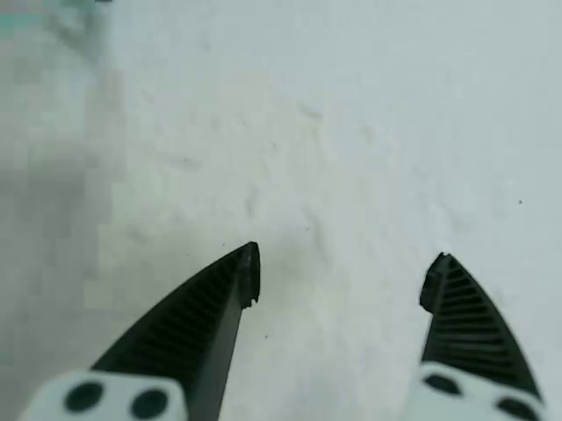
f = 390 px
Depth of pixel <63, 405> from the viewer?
approx. 7.1 cm
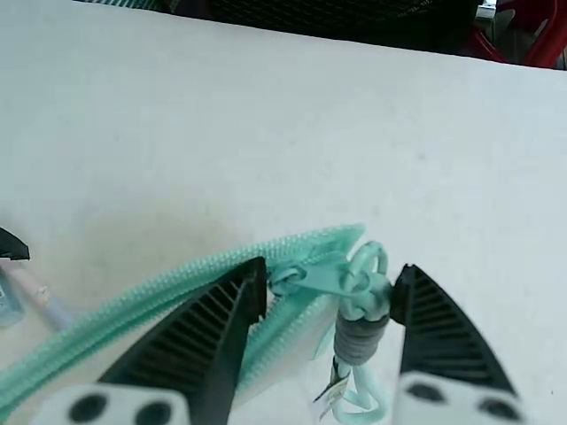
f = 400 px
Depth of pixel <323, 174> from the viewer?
approx. 33.3 cm
